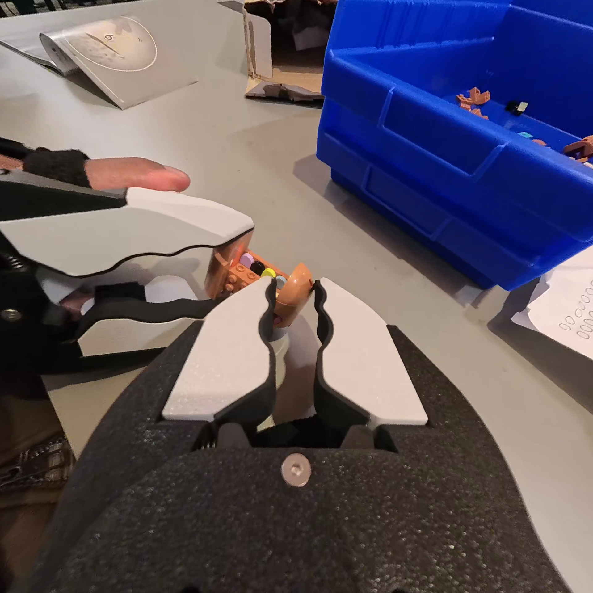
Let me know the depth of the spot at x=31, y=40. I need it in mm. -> 414 mm
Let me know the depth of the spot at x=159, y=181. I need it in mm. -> 122 mm
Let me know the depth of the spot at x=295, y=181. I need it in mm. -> 268 mm
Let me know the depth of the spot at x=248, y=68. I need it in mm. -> 382 mm
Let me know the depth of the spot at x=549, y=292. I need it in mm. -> 168 mm
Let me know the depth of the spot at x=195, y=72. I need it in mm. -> 389 mm
